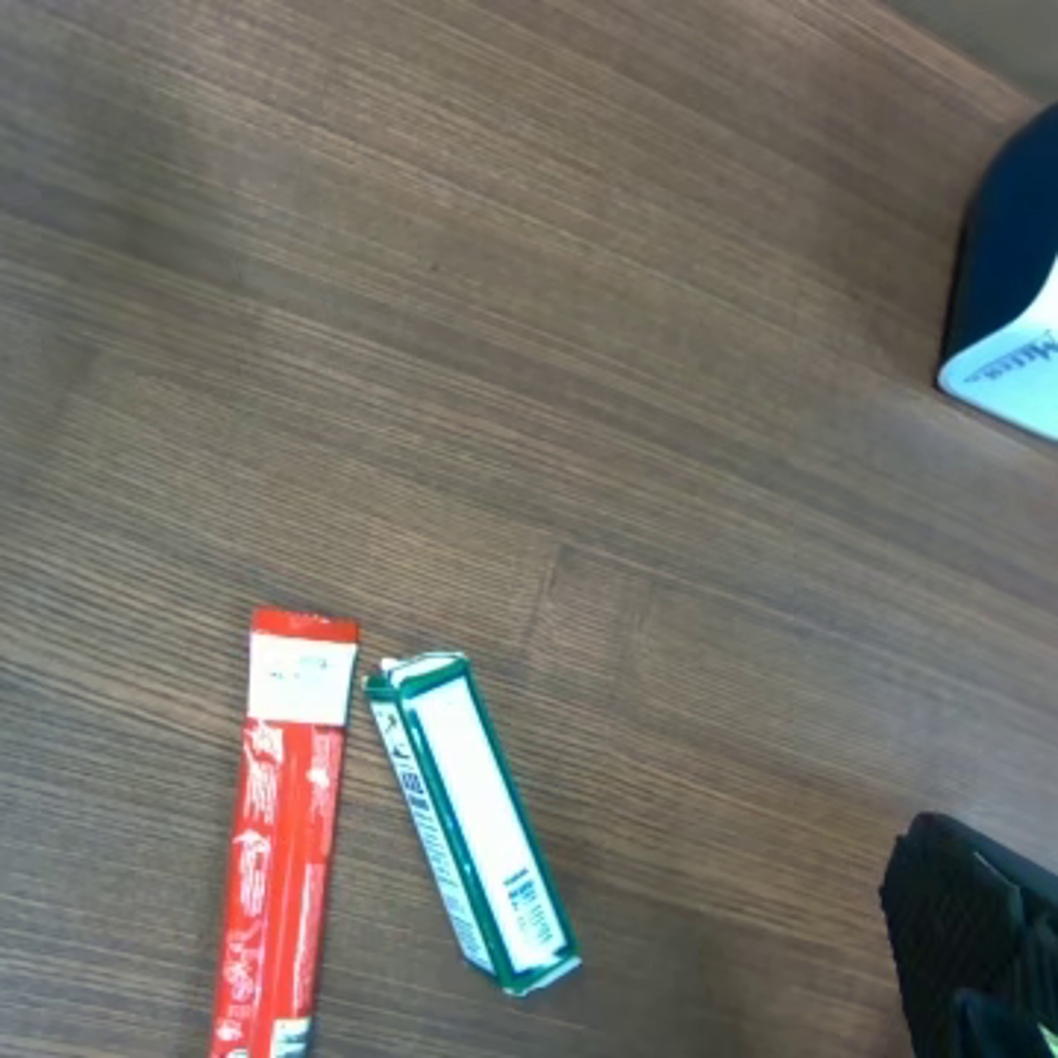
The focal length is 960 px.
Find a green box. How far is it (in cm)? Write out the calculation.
Position in the image: (498, 891)
Edge pixels: (408, 660), (536, 989)
Span in the image = √((536 - 408)² + (989 - 660)²) = 353 px
True span ≈ 9.9 cm
Distance from the camera = focal length × true span / span in the image = 960 × 9.9 / 353 = 26.9 cm
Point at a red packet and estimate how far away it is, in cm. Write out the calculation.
Position in the image: (304, 648)
Edge pixels: (234, 832), (331, 841)
Span in the image = √((331 - 234)² + (841 - 832)²) = 97 px
True span ≈ 2.8 cm
Distance from the camera = focal length × true span / span in the image = 960 × 2.8 / 97 = 27.7 cm
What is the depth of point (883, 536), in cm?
36.6
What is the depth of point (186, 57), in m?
0.315
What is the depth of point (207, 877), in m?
0.278
